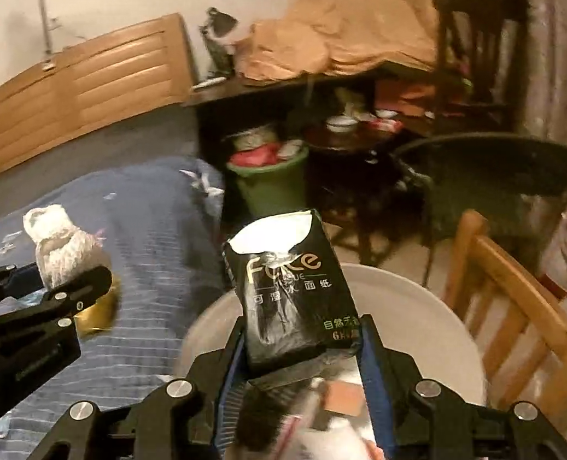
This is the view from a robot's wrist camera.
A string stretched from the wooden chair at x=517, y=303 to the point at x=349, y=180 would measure 106 centimeters.
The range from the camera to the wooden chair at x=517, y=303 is 30 centimeters.
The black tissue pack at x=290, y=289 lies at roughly 12 centimeters from the camera.
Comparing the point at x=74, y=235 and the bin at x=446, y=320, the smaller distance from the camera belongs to the point at x=74, y=235.
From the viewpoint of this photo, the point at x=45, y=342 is 11 centimeters away.
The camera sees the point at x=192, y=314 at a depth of 38 centimeters.
